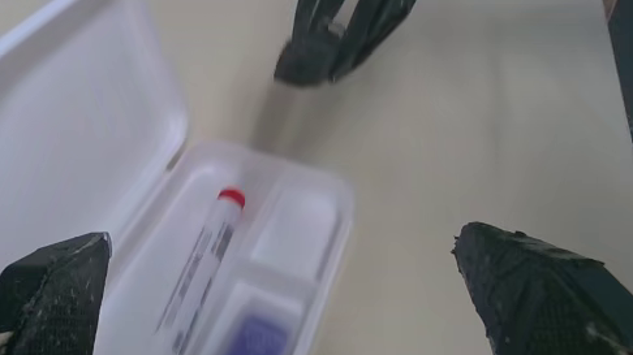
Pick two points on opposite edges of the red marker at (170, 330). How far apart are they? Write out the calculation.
Real size ≈ 1.4 cm
Opposite edges: (158, 325), (189, 339)
Size in the image = sqrt((189 - 158)^2 + (339 - 325)^2) = 34 px
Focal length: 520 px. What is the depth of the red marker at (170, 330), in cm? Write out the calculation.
Distance = focal length * real size / size in the image = 520 * 1.4 / 34 = 21.4 cm
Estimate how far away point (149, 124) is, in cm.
24.7
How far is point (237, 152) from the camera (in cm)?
28.2
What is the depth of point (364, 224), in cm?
25.3
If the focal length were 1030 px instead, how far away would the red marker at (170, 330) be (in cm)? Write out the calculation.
Distance = focal length * real size / size in the image = 1030 * 1.4 / 34 = 42.4 cm
